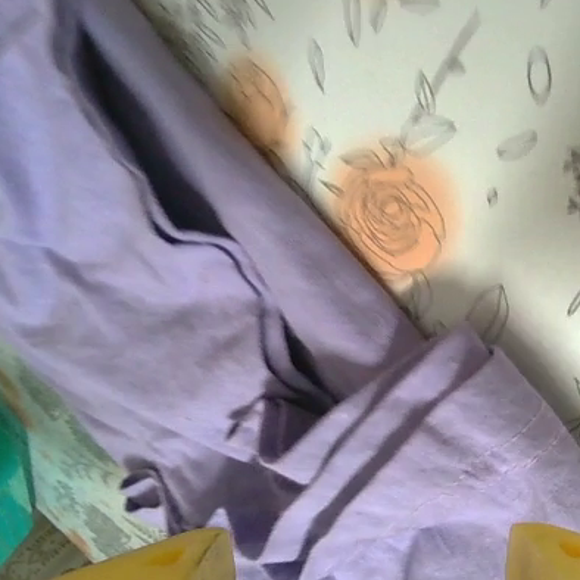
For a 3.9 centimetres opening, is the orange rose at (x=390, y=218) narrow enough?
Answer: yes
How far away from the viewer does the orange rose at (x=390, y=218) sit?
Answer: 12.6 centimetres
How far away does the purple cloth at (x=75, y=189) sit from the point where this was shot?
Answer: 17.4 centimetres
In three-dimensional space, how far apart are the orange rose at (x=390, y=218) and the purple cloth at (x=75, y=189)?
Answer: 10.7 centimetres
